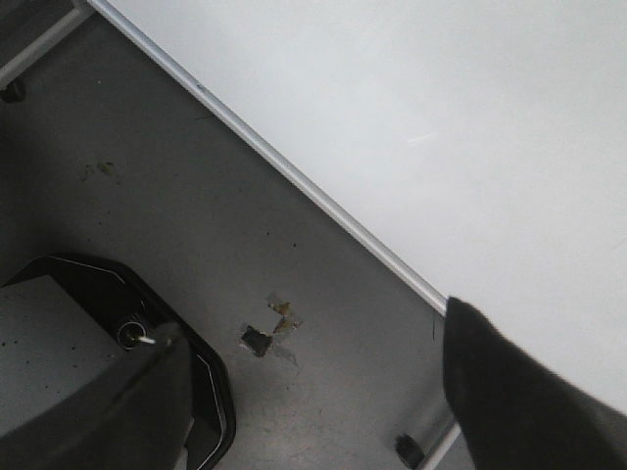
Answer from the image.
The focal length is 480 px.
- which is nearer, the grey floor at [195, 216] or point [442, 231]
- point [442, 231]
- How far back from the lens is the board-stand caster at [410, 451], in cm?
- 101.6 centimeters
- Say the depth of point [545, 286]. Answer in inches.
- 15.0 inches
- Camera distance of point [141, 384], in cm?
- 8.6 centimeters
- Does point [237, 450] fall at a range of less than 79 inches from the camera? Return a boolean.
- true
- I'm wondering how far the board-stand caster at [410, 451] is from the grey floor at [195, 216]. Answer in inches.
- 27.1 inches
